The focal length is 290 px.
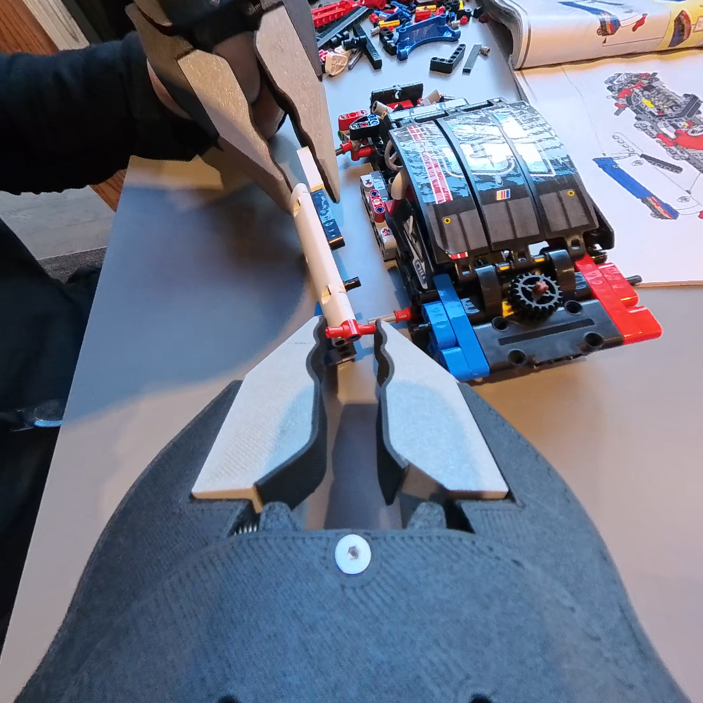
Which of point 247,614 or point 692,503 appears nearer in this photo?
point 247,614

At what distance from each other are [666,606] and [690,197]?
24.8cm

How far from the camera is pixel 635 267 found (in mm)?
184

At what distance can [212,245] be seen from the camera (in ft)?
0.736

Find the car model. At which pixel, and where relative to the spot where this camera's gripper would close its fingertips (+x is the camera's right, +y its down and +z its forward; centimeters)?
(494, 235), offset (6.3, -3.7, -2.4)

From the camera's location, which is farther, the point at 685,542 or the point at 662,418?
the point at 662,418

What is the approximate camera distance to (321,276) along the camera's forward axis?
148 millimetres

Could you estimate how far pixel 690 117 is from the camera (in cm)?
23.2

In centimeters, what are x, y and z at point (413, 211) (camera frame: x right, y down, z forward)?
(2.8, -6.4, 13.5)

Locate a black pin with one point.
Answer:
(352, 282)

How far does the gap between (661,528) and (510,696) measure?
0.155 m

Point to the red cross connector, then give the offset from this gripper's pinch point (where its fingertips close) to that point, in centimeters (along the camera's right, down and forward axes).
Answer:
[342,330], offset (-0.4, 0.5, -2.2)

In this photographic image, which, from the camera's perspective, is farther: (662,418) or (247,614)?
(662,418)

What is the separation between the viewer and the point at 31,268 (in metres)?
0.256

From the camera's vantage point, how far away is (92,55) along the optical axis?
9.22 inches

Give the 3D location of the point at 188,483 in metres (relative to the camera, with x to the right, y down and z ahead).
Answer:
(-0.036, 0.029, 0.065)

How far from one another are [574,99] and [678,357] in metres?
0.236

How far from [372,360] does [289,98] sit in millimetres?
161

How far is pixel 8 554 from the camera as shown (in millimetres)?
189

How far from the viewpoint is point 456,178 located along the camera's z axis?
135 millimetres
